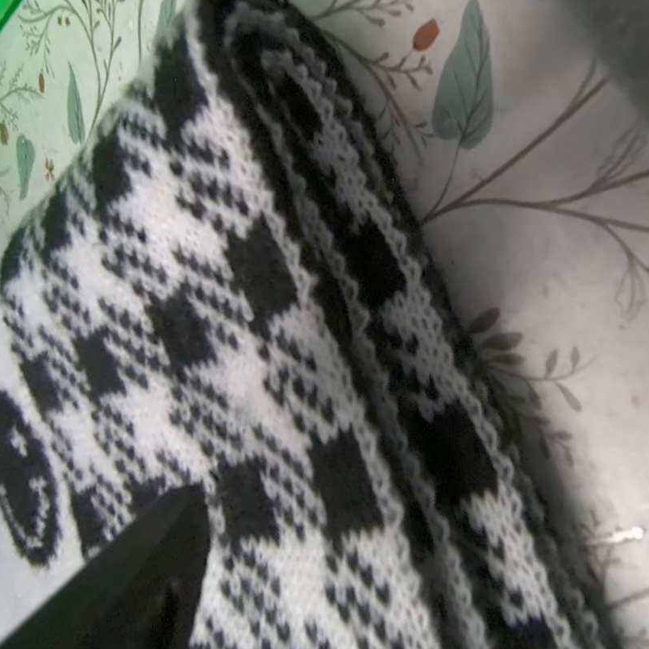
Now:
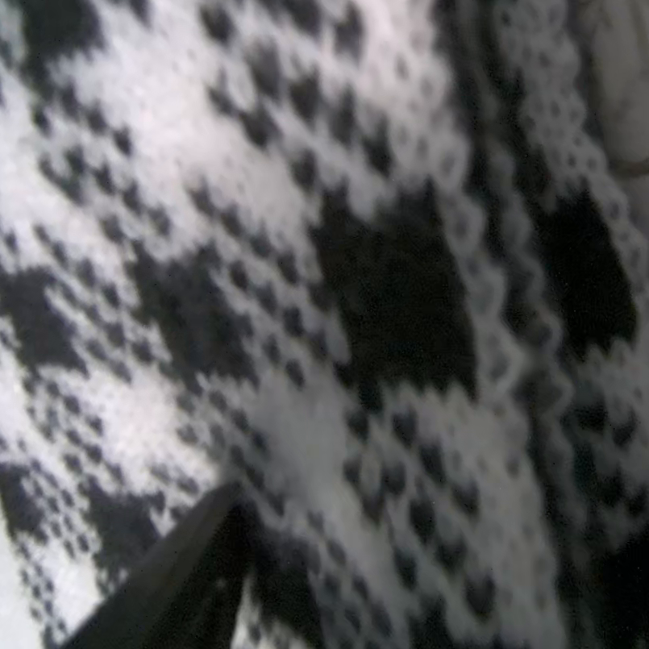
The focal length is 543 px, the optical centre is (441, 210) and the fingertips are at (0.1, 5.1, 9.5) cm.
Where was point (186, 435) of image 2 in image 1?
[175, 419]
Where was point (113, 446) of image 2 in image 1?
[139, 443]
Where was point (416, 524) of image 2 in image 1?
[297, 391]
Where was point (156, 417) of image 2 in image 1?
[160, 410]
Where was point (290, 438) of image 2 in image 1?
[235, 383]
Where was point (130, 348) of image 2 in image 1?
[147, 362]
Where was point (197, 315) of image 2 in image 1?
[181, 325]
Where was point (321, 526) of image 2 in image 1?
[261, 433]
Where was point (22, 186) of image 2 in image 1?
[92, 278]
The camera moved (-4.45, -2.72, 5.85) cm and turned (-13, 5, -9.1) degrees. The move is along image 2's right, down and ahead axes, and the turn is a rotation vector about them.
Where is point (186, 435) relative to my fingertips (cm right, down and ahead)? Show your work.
Same point in image 1: (175, 419)
Lens distortion: small
Without the rotation = (175, 419) rotated by (13, -5, 9.1) degrees = (109, 247)
Shift in y = 247 - 435 = -188 px
Pixels from centre = 247 - 210 = 37 px
Depth = (focal length * move down - pixels from centre * move ahead) / shift = (543 * (-2.72) - 37 * 5.85) / (-188) = (-1476.96 - 216.45) / (-188) = -1693.41 / (-188) = 9.0 cm
Right of the camera: about -4.2 cm
Down from the camera: about 3.5 cm
From the fingertips = (right, down, depth) - fingertips = (-4.2, 3.5, 9.0) - (0.1, 5.1, 9.5) = (-4.3, -1.6, -0.5) cm
Between the fingers? maybe
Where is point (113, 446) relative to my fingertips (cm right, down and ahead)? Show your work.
Same point in image 1: (139, 443)
Lens distortion: small
Without the rotation = (139, 443) rotated by (13, -5, 9.1) degrees = (70, 264)
Shift in y = 264 - 446 = -182 px
Pixels from centre = 264 - 210 = 54 px
Depth = (focal length * move down - pixels from centre * move ahead) / shift = (543 * (-2.72) - 54 * 5.85) / (-182) = (-1476.96 - 315.9) / (-182) = -1792.86 / (-182) = 9.9 cm
Right of the camera: about -6.0 cm
Down from the camera: about 4.0 cm
From the fingertips = (right, down, depth) - fingertips = (-6.0, 4.0, 9.9) - (0.1, 5.1, 9.5) = (-6.1, -1.1, 0.4) cm
Between the fingers? no
